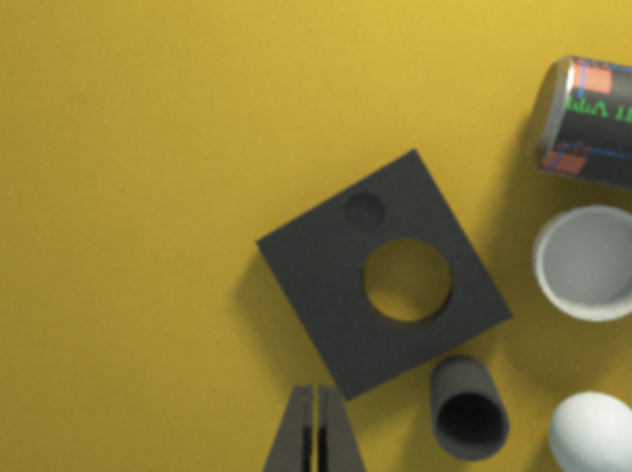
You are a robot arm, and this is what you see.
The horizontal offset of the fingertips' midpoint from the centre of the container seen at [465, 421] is 7.3 centimetres.
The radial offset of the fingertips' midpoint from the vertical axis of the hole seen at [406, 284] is 1.9 centimetres.
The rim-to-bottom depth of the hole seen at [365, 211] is 0.4 centimetres.
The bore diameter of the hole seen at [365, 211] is 2.0 centimetres.
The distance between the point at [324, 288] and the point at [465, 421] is 9.8 centimetres.
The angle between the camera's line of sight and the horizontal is 79°.
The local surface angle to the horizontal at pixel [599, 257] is 0°.
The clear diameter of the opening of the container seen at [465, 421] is 2.9 centimetres.
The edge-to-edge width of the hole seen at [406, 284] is 4.6 centimetres.
